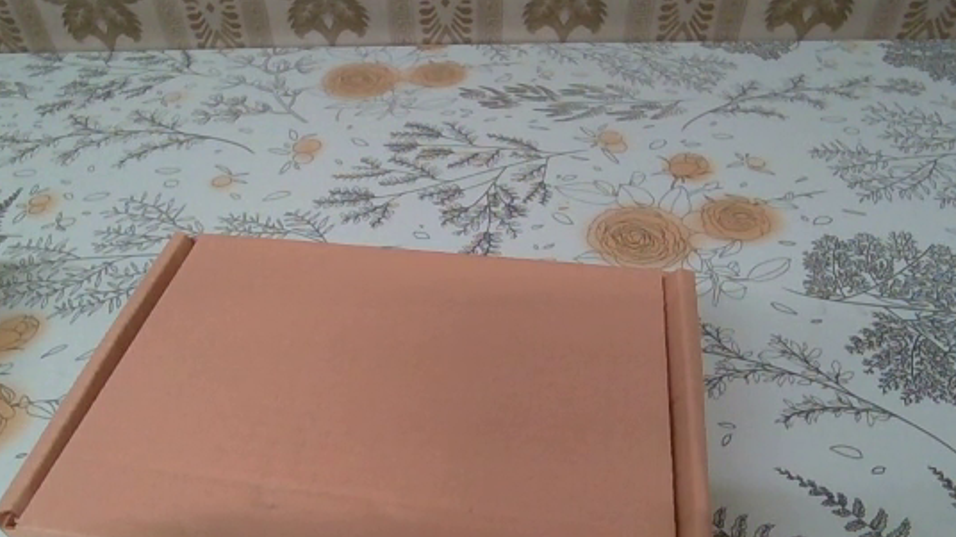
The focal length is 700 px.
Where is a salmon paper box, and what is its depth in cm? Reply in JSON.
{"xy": [414, 461], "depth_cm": 15.6}
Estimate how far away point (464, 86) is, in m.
0.357
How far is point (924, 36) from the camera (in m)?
0.410
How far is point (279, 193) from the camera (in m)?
0.299
